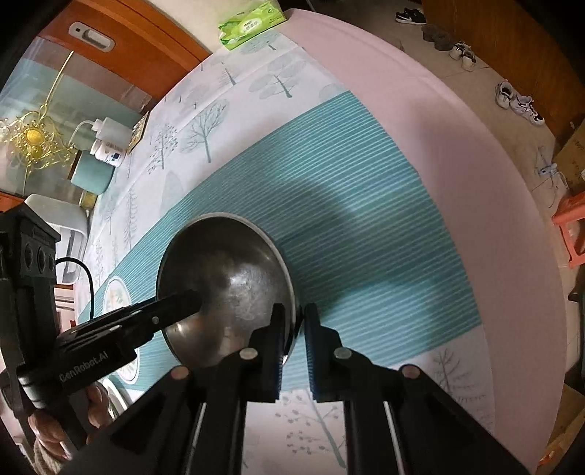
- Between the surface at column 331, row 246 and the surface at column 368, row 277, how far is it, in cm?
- 4 centimeters
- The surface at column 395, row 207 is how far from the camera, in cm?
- 15 centimeters
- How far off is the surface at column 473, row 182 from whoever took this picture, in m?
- 0.12 meters
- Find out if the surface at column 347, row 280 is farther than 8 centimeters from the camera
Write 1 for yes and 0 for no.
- 1
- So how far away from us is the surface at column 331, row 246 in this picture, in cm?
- 16 centimeters
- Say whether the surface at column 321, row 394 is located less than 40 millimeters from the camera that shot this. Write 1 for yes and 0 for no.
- 0
